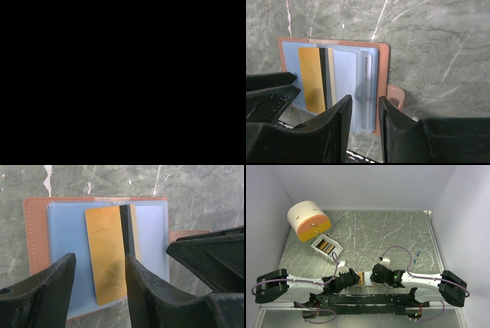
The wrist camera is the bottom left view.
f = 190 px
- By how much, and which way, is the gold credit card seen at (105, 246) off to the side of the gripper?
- left 0.003 m
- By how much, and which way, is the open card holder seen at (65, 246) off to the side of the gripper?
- left 0.035 m
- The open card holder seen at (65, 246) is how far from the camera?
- 0.153 m
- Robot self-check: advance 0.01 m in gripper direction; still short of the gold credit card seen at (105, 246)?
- yep
